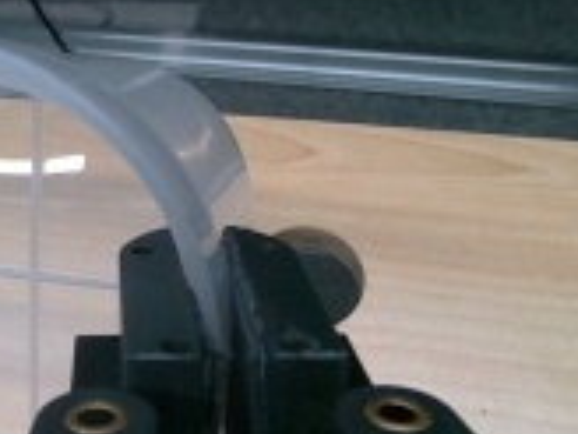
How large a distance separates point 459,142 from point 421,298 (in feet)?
0.274

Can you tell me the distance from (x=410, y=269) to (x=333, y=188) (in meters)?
0.051

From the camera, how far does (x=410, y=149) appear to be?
1.221ft

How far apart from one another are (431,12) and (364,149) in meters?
1.040

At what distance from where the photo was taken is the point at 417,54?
4.255 feet

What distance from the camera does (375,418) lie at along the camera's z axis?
0.075 metres

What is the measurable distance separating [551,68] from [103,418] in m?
1.296

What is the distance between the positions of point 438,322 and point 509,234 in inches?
2.09

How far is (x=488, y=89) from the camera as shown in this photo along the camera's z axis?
4.152 ft

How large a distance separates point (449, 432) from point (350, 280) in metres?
0.262

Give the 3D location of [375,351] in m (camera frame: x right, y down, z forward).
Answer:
(0.033, 0.054, 0.317)

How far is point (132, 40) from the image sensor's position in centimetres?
131.2

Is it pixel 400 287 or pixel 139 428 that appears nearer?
pixel 139 428

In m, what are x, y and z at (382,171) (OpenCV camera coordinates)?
(0.041, -0.021, 0.365)

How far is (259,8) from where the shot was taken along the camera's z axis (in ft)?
4.431

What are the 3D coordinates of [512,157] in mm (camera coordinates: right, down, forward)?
(98, -27, 370)

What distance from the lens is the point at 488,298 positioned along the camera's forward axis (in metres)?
0.331

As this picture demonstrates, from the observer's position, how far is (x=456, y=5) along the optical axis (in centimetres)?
135.6

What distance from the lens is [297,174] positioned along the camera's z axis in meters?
0.363

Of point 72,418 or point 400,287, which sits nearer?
point 72,418
